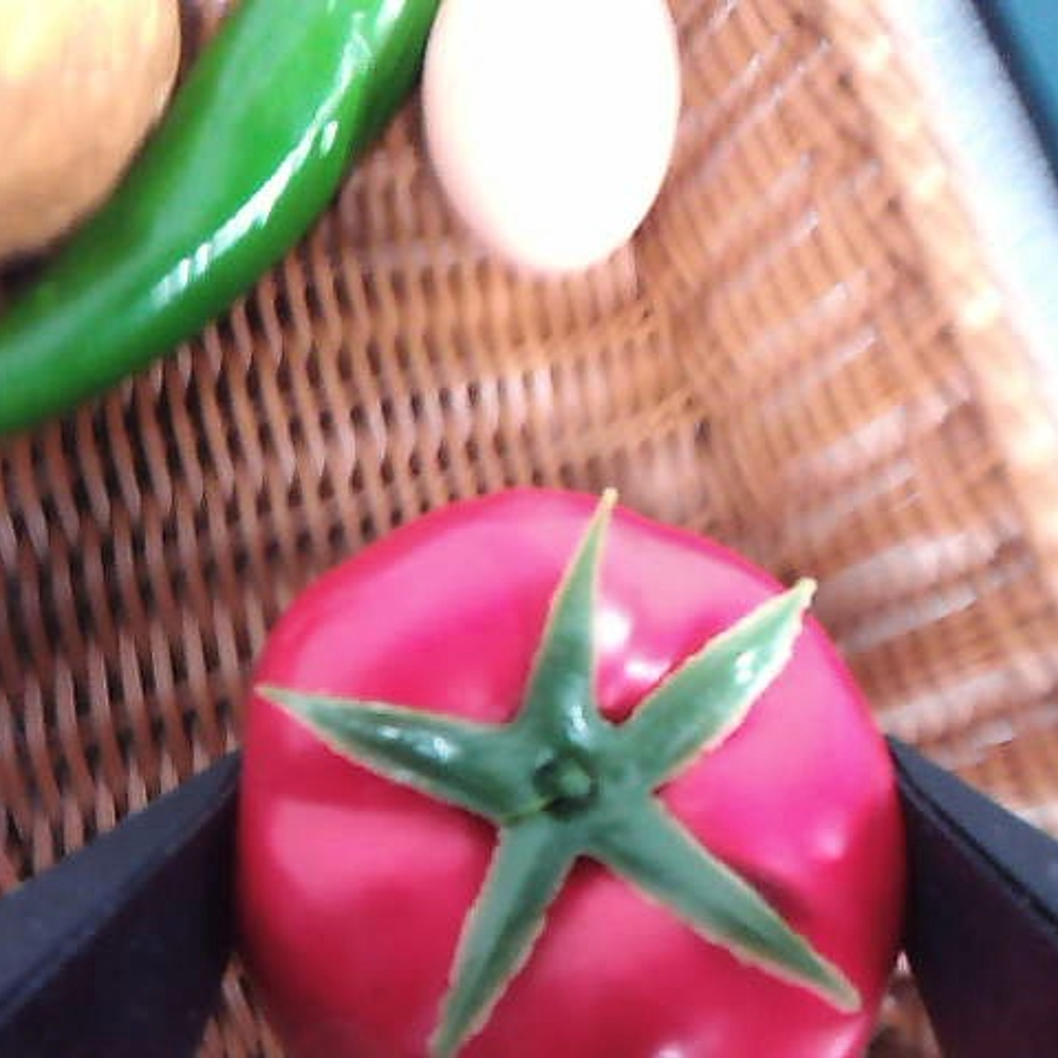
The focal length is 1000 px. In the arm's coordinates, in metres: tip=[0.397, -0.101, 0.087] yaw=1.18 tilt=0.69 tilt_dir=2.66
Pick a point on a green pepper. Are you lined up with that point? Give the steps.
Green pepper: pixel (181, 221)
Spot straight below the gripper: (577, 770)
Gap right in the picture ≈ -0.063 m
Gap up in the picture ≈ 0.089 m
Picture right, in the arm's axes = (cos(yaw), sin(yaw)) = (cos(1.18), sin(1.18)) = (0.381, 0.925)
Picture up, in the arm's axes = (-sin(yaw), cos(yaw)) = (-0.925, 0.381)
Move = gap right × picture right + gap up × picture up = -0.063 × (0.381, 0.925) + 0.089 × (-0.925, 0.381) = (-0.106, -0.024) m
Target = tip + move = (0.397, -0.101) + (-0.106, -0.024) = (0.291, -0.125) m
Length of the move = √((-0.106)² + (-0.024)²) = 0.109 m
Lined up (within 0.02 m)? 0.109 ≥ 0.02, so no
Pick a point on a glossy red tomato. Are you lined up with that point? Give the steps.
Glossy red tomato: pixel (576, 794)
Spot straight below the gripper: (577, 770)
Gap right in the picture ≈ -0.003 m
Gap up in the picture ≈ -0.004 m
Picture right, in the arm's axes = (cos(yaw), sin(yaw)) = (cos(1.18), sin(1.18)) = (0.381, 0.925)
Picture up, in the arm's axes = (-sin(yaw), cos(yaw)) = (-0.925, 0.381)
Move = gap right × picture right + gap up × picture up = -0.003 × (0.381, 0.925) + (-0.004) × (-0.925, 0.381) = (0.003, -0.004) m
Target = tip + move = (0.397, -0.101) + (0.003, -0.004) = (0.400, -0.105) m
Length of the move = √(0.003² + (-0.004)²) = 0.005 m
Lined up (within 0.02 m)? 0.005 < 0.02, so yes
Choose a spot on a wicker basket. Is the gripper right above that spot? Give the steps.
Wicker basket: pixel (512, 378)
Spot straight below the gripper: (577, 770)
Gap right in the picture ≈ -0.009 m
Gap up in the picture ≈ 0.076 m
Picture right, in the arm's axes = (cos(yaw), sin(yaw)) = (cos(1.18), sin(1.18)) = (0.381, 0.925)
Picture up, in the arm's axes = (-sin(yaw), cos(yaw)) = (-0.925, 0.381)
Move = gap right × picture right + gap up × picture up = -0.009 × (0.381, 0.925) + 0.076 × (-0.925, 0.381) = (-0.074, 0.021) m
Target = tip + move = (0.397, -0.101) + (-0.074, 0.021) = (0.323, -0.080) m
Length of the move = √((-0.074)² + 0.021²) = 0.077 m
Lined up (within 0.02 m)? 0.077 ≥ 0.02, so no
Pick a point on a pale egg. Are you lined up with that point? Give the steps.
Pale egg: pixel (552, 111)
Spot straight below the gripper: (577, 770)
Gap right in the picture ≈ -0.003 m
Gap up in the picture ≈ 0.105 m
Picture right, in the arm's axes = (cos(yaw), sin(yaw)) = (cos(1.18), sin(1.18)) = (0.381, 0.925)
Picture up, in the arm's axes = (-sin(yaw), cos(yaw)) = (-0.925, 0.381)
Move = gap right × picture right + gap up × picture up = -0.003 × (0.381, 0.925) + 0.105 × (-0.925, 0.381) = (-0.098, 0.037) m
Target = tip + move = (0.397, -0.101) + (-0.098, 0.037) = (0.299, -0.064) m
Length of the move = √((-0.098)² + 0.037²) = 0.105 m
Lined up (within 0.02 m)? 0.105 ≥ 0.02, so no
